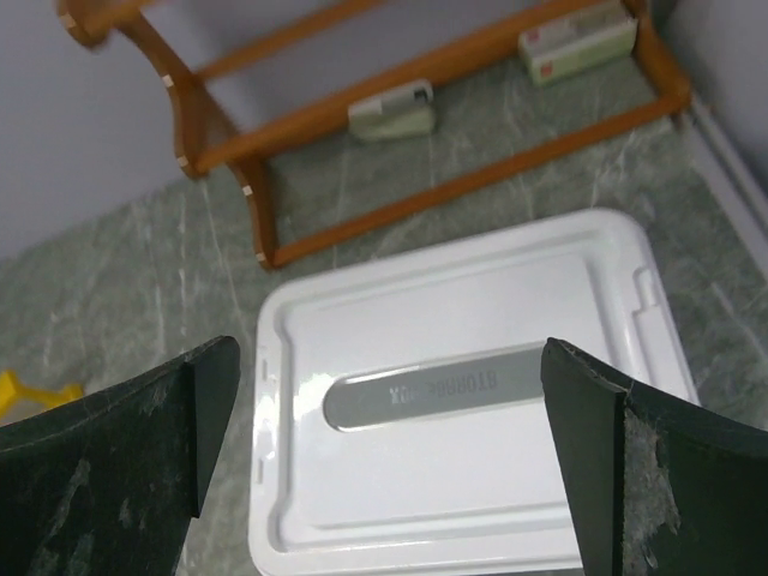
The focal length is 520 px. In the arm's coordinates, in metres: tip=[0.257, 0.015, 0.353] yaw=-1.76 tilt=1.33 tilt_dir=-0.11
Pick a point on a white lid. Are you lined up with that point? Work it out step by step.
White lid: at (415, 492)
Spot straight below the gripper: (502, 448)
Offset right in the image ≈ -0.056 m
Offset up in the image ≈ -0.023 m
Image right, in the arm's axes = (cos(yaw), sin(yaw)) = (cos(-1.76), sin(-1.76)) = (-0.188, -0.982)
Image up, in the arm's axes = (-sin(yaw), cos(yaw)) = (0.982, -0.188)
Move = offset right × image right + offset up × image up = -0.056 × (-0.188, -0.982) + (-0.023) × (0.982, -0.188) = (-0.012, 0.059) m
Goal = tip + move = (0.257, 0.015) + (-0.012, 0.059) = (0.245, 0.074) m
Distance to move = √((-0.012)² + 0.059²) = 0.060 m
Lined up (within 0.02 m)? 0.060 ≥ 0.02, so no
